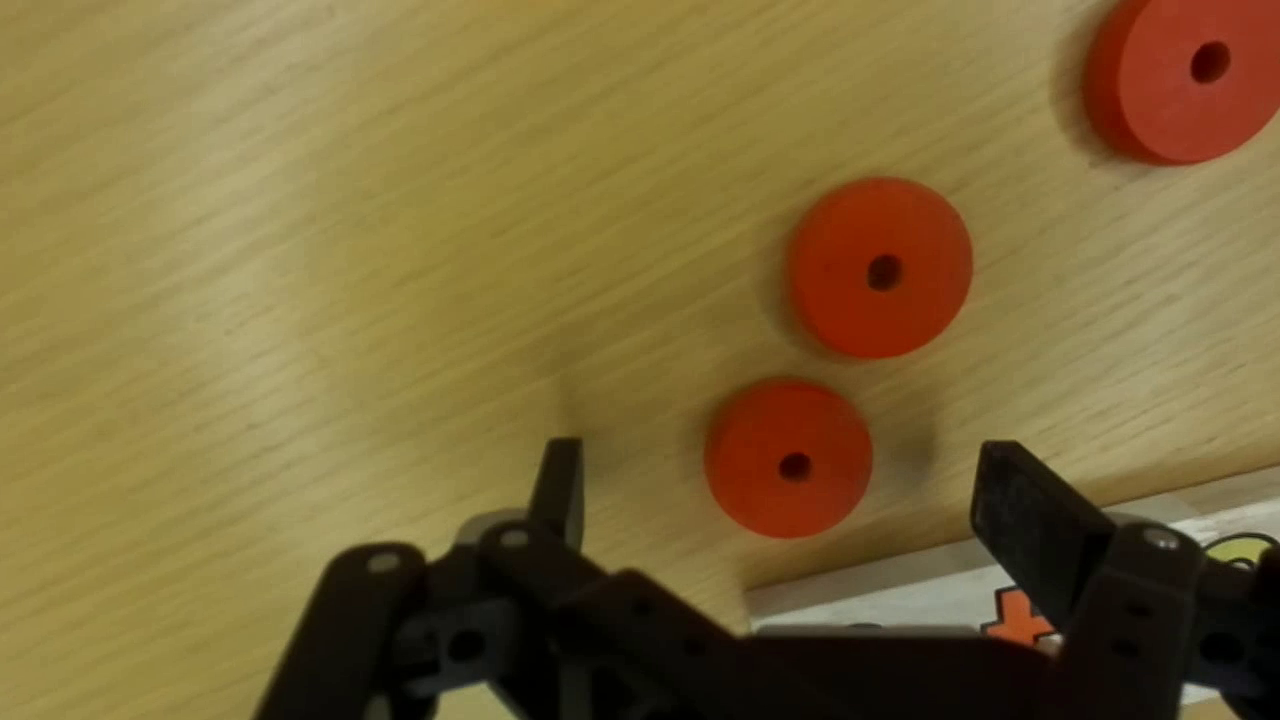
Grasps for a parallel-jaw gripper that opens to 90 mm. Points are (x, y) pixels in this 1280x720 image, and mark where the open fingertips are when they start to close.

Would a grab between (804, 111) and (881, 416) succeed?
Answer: No

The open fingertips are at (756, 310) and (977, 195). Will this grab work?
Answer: Yes

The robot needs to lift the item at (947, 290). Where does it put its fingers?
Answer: [[786, 156], [951, 365]]

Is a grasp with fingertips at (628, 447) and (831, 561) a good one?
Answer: No

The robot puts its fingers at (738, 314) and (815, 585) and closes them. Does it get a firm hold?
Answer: No

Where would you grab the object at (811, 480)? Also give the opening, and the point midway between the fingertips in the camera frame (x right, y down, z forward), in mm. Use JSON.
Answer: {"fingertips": [[669, 509], [901, 391]], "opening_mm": 59, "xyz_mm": [32, 20, 167]}

